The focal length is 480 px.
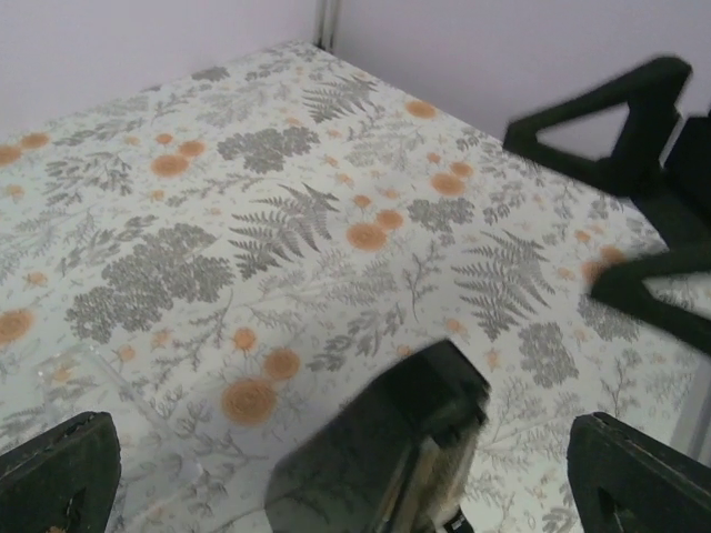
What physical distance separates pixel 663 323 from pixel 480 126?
0.640 meters

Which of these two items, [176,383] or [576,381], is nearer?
[176,383]

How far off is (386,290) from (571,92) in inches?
15.78

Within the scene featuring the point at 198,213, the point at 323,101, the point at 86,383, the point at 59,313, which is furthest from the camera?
the point at 323,101

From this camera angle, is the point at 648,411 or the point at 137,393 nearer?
the point at 137,393

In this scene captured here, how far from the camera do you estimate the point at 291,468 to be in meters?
0.257

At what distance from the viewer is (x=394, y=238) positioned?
50.8 centimetres

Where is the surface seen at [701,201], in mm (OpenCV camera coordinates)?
(148, -28, 211)

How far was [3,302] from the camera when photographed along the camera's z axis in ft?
1.261

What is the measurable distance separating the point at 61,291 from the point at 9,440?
5.15 inches

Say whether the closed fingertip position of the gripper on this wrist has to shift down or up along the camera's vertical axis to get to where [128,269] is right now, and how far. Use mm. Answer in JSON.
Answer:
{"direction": "up", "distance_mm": 32}

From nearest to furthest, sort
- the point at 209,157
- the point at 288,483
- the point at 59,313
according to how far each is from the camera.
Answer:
1. the point at 288,483
2. the point at 59,313
3. the point at 209,157

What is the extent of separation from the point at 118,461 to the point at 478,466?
31.3 cm

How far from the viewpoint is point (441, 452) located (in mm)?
168

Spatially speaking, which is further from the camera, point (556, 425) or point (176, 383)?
point (556, 425)

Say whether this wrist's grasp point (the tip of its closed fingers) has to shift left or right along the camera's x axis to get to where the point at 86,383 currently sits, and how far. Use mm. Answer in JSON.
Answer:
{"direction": "left", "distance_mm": 199}

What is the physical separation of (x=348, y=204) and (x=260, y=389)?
0.241 metres

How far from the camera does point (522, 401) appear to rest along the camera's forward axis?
1.309 feet

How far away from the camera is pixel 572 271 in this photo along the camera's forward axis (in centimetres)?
51.5

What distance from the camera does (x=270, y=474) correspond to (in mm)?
328

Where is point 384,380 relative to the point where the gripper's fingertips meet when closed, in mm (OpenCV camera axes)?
(12, 6, 75)

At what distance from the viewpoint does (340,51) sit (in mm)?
834

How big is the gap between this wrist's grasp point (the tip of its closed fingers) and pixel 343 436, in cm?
10.5

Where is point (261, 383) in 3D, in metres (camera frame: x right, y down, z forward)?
(-0.074, 0.091, 0.373)

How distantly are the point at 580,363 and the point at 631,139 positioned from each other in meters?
0.263

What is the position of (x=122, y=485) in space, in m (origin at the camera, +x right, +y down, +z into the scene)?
(-0.153, 0.144, 0.308)

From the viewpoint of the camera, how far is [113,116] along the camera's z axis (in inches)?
23.06
